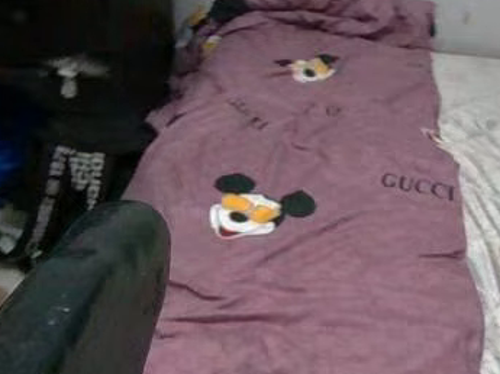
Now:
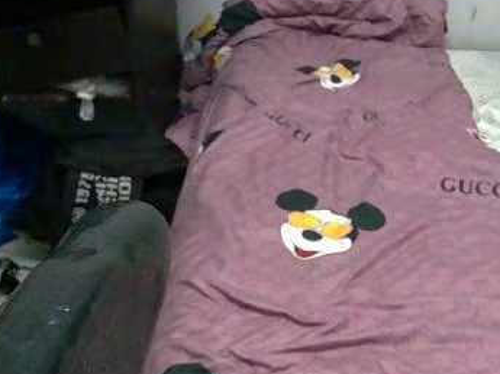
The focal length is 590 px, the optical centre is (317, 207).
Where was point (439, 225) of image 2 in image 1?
[367, 217]
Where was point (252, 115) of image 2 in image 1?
[215, 101]
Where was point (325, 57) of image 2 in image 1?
[306, 51]
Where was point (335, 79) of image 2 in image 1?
[309, 72]
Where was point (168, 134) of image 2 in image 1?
[150, 116]
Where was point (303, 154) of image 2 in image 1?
[255, 141]
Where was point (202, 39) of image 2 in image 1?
[193, 28]
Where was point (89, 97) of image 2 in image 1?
[71, 75]
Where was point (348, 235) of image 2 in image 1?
[274, 220]
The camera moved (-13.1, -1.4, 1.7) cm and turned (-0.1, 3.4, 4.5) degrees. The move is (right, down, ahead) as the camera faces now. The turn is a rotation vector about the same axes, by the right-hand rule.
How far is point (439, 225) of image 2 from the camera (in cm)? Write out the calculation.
Match in image 1: (367, 217)
Lens distortion: small
Corrected for the turn = (367, 217) rotated by (0.1, -3.4, -4.5) degrees = (332, 213)
Parallax in x = 332 - 439 = -107 px
Pixels from centre = 332 - 317 = 15 px
Depth = (focal length * move right - pixels from centre * move ahead) / parallax = (590 * (-13.1) - 15 * 1.7) / (-107) = (-7729 - 25.5) / (-107) = -7754.5 / (-107) = 72.5 cm
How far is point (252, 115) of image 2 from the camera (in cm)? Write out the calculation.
Match in image 1: (215, 101)
Lens distortion: small
Corrected for the turn = (215, 101) rotated by (0.1, -3.4, -4.5) degrees = (170, 108)
Parallax in x = 170 - 252 = -82 px
Pixels from centre = 170 - 317 = -147 px
Depth = (focal length * move right - pixels from centre * move ahead) / parallax = (590 * (-13.1) - (-147) * 1.7) / (-82) = (-7729 - (-249.9)) / (-82) = -7479.1 / (-82) = 91.2 cm
